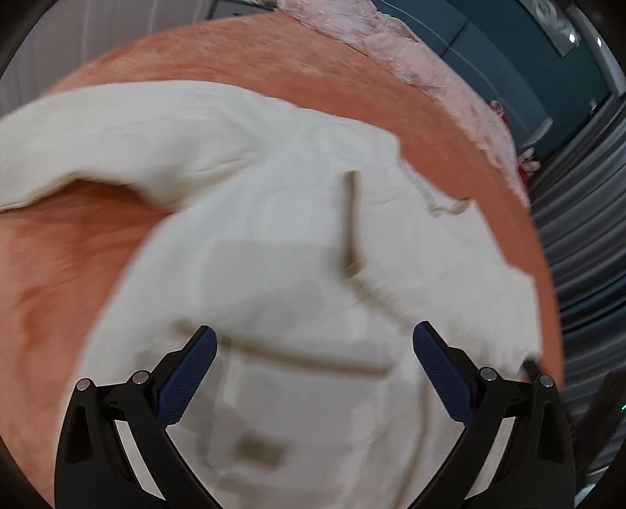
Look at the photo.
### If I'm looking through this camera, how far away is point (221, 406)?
10cm.

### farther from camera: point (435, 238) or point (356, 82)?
Point (356, 82).

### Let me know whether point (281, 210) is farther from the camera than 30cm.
Nope.

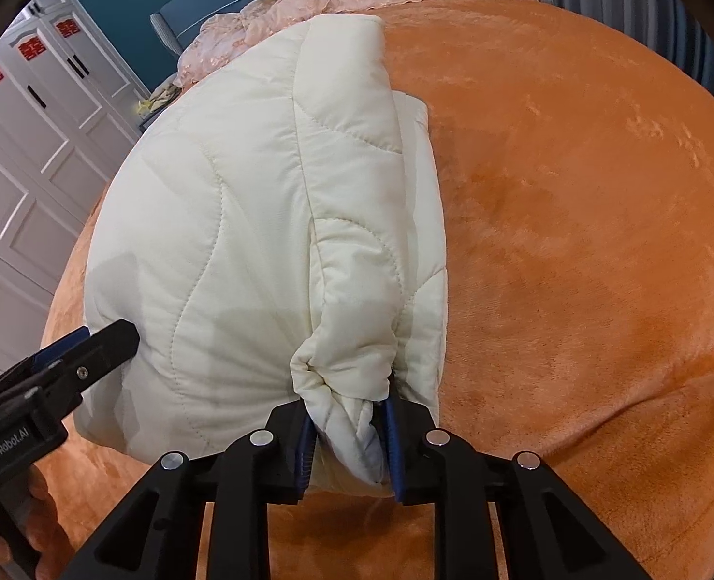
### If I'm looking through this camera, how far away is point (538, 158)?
18cm.

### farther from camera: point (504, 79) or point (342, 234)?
Point (504, 79).

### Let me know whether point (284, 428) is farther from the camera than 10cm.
Nope.

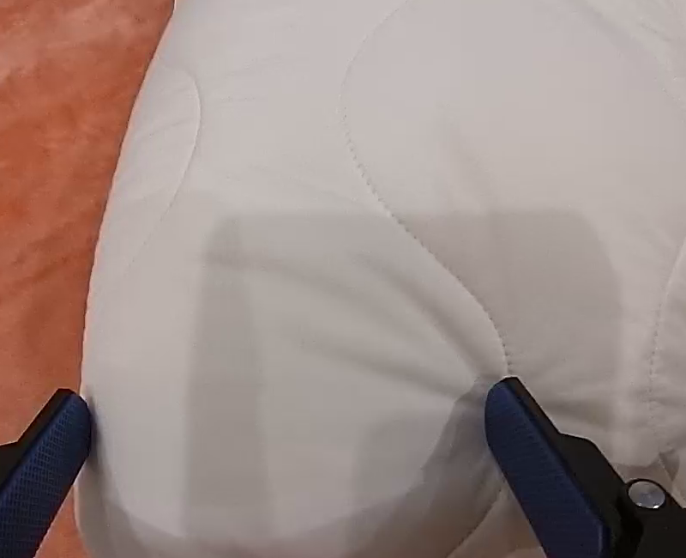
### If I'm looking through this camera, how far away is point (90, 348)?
12cm.

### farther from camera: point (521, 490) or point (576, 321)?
Point (576, 321).

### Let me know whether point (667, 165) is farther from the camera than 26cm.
Nope.

